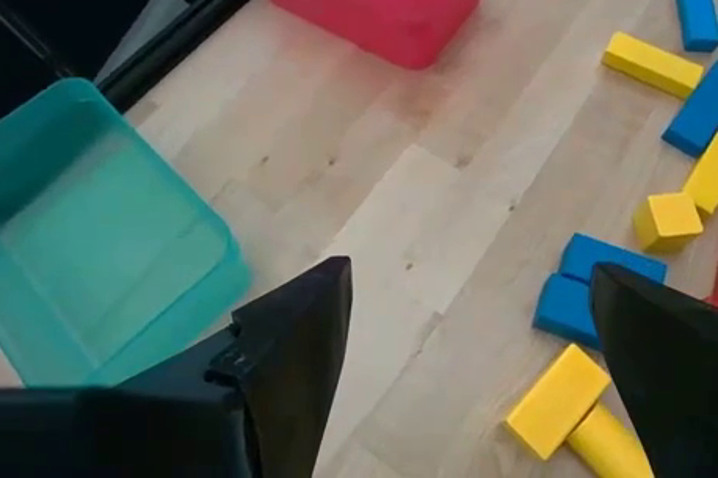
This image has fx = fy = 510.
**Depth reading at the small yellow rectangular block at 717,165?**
14.4 inches

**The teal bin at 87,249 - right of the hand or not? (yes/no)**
no

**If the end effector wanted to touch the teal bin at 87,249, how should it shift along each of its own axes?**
left by 9.8 inches / down by 3.9 inches / forward by 8.8 inches

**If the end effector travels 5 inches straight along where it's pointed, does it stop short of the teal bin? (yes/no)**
yes

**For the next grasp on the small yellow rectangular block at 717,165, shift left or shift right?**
right

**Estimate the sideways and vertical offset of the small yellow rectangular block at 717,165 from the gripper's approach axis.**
right by 7.8 inches / down by 1.8 inches

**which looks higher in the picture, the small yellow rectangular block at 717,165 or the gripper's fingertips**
the small yellow rectangular block at 717,165

